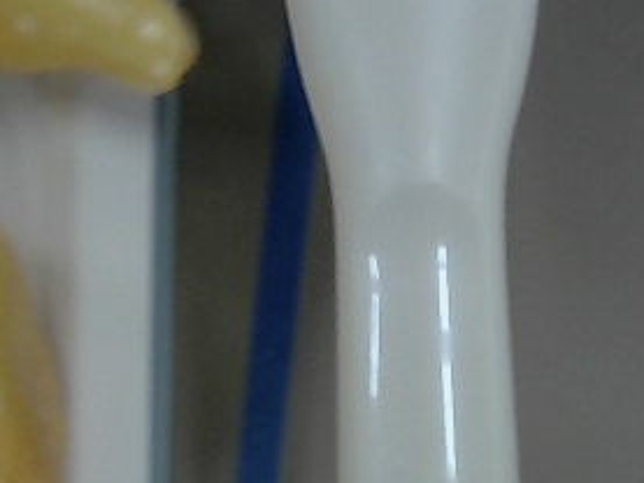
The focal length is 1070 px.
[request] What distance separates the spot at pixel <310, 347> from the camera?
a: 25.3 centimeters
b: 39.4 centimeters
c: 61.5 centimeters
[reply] a: 25.3 centimeters
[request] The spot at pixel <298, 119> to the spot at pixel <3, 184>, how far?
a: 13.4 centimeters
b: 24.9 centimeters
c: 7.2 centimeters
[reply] c: 7.2 centimeters
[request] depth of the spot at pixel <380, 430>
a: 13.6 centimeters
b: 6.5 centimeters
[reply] a: 13.6 centimeters
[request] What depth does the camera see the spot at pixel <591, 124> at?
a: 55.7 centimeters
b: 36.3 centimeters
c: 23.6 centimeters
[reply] c: 23.6 centimeters
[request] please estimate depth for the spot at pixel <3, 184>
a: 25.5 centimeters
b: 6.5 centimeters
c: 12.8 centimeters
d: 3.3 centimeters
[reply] a: 25.5 centimeters
